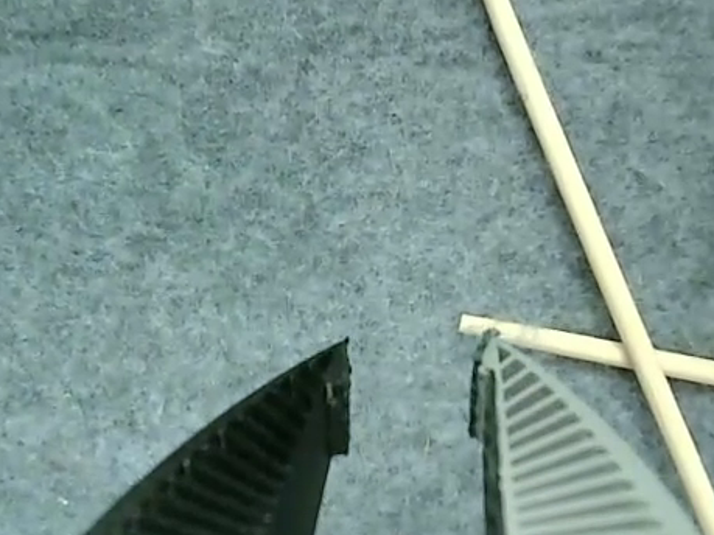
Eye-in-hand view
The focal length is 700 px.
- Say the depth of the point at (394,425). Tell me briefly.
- Along the camera's viewing axis, the point at (394,425) is 17.5 cm out.
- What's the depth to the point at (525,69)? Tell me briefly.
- The depth of the point at (525,69) is 16.1 cm.
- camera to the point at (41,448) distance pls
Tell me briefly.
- The camera sees the point at (41,448) at a depth of 18.8 cm.
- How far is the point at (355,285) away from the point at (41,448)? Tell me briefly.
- The distance separating the point at (355,285) and the point at (41,448) is roughly 9.4 cm.
